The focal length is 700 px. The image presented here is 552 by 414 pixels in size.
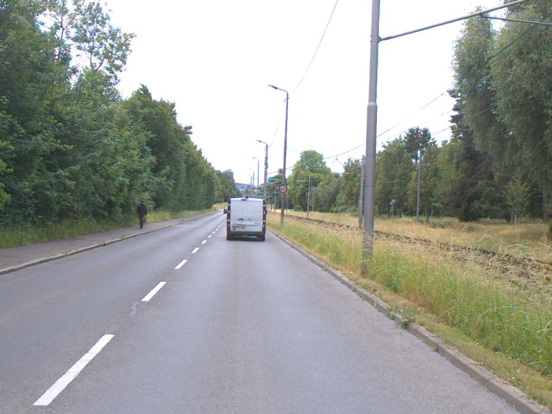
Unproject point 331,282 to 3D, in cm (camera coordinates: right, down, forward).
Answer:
(113, 147, 1422)

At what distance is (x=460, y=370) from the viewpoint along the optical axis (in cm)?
661

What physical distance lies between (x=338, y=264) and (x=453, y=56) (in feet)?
108

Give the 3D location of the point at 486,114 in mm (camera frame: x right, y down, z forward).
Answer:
(14302, -5986, 47931)

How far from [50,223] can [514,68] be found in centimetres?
2768

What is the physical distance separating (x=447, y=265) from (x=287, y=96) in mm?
37967

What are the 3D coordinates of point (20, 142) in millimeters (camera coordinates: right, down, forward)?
(-8783, -2120, 23856)

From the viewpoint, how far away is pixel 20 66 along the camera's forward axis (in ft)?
76.7

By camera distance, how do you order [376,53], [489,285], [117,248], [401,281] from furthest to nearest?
[117,248], [376,53], [401,281], [489,285]

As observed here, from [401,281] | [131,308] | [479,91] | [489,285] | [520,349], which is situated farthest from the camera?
[479,91]

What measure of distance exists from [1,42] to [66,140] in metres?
4.47

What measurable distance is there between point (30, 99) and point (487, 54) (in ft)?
107

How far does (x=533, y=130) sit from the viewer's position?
4264 cm

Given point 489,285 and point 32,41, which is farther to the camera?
point 32,41

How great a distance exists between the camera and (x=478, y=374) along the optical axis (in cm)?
667

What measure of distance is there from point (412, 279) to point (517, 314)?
413 cm

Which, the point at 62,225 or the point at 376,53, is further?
the point at 62,225

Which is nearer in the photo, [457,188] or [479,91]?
[479,91]

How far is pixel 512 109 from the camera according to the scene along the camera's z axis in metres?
41.7

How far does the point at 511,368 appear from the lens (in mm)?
6160

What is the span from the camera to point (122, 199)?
3884 cm

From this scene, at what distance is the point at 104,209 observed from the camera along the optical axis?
123 ft

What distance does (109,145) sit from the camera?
32.6 meters
